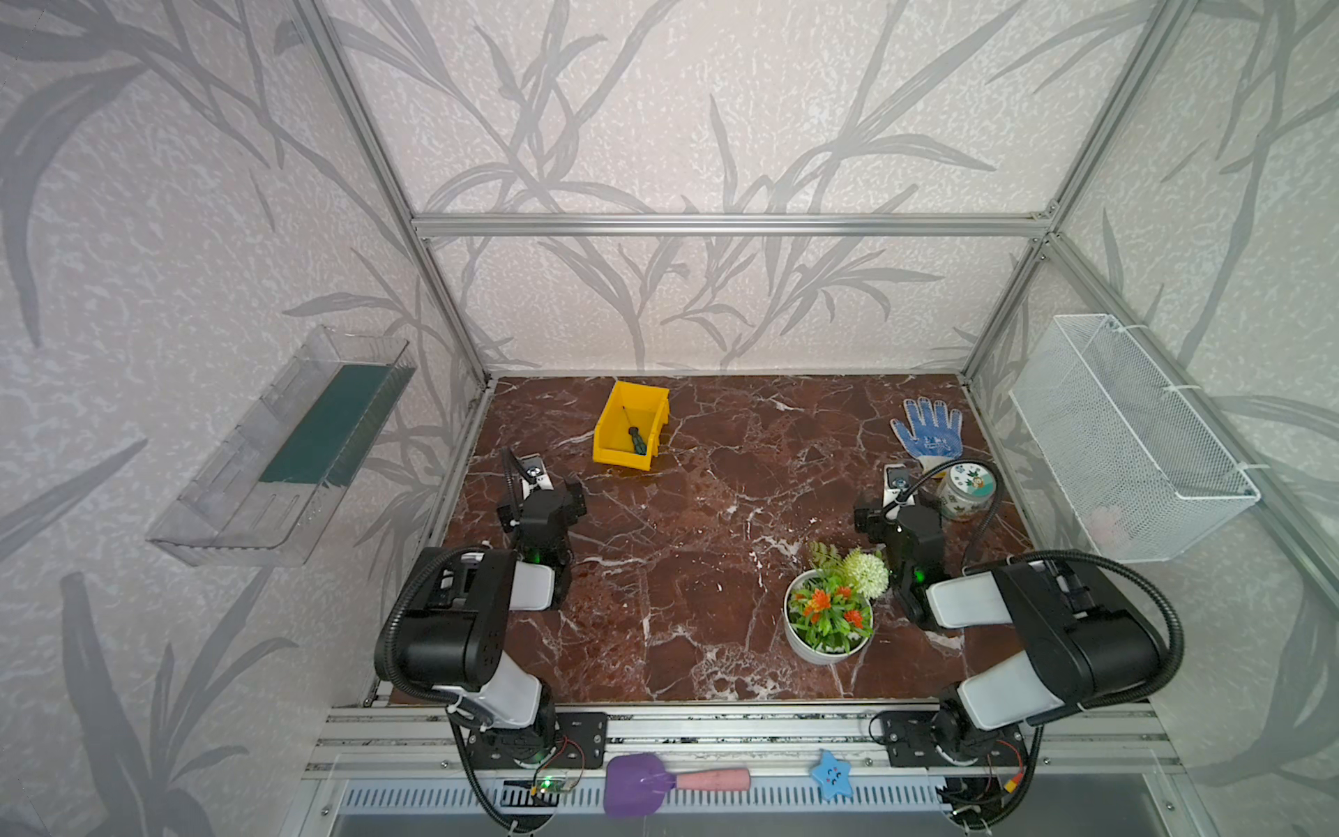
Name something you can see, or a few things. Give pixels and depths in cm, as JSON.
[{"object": "green handled screwdriver", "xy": [639, 445], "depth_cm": 106.9}, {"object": "white wire mesh basket", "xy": [1148, 478], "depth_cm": 63.8}, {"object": "white pot with flowers", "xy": [828, 608], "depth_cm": 69.0}, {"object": "yellow plastic bin", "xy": [628, 406], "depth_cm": 116.9}]
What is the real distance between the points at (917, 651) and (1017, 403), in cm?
46.6
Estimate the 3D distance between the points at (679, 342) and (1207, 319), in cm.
90.3
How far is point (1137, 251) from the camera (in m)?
0.81
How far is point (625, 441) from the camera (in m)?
1.10
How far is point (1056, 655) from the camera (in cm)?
46.1
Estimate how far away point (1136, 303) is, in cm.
81.5
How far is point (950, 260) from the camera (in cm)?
105.7
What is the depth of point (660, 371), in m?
1.27
